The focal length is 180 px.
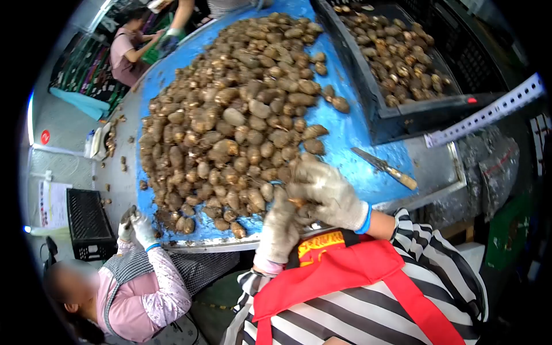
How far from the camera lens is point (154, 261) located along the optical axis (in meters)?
0.397

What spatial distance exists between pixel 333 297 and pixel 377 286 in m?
0.060

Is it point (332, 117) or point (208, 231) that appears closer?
point (332, 117)

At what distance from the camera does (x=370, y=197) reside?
0.423m

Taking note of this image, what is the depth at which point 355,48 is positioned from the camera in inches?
9.22

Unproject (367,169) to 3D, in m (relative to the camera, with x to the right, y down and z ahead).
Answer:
(0.207, -0.012, 0.427)

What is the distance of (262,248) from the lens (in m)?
0.325

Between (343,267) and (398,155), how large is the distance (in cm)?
35.0

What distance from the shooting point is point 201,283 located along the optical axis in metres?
0.560

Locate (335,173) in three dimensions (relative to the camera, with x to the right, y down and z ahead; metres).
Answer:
(0.089, -0.002, 0.319)

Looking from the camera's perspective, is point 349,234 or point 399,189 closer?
point 349,234

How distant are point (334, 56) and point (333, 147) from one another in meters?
0.311

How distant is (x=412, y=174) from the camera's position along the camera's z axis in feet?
1.304

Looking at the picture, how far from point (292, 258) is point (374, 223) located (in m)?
0.183

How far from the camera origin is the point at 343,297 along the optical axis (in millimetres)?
181

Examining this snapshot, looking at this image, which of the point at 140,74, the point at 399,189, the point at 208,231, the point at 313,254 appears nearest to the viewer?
the point at 313,254

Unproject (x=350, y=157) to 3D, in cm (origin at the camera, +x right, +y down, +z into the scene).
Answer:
(16.4, -4.5, 44.2)

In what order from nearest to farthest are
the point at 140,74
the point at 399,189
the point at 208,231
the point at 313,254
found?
the point at 313,254 < the point at 399,189 < the point at 208,231 < the point at 140,74

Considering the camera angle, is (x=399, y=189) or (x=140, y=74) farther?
(x=140, y=74)

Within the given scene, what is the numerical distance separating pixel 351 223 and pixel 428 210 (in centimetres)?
102.3

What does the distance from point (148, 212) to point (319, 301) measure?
2.667 feet

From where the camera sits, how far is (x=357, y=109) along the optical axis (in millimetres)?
442

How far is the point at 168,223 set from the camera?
580 millimetres
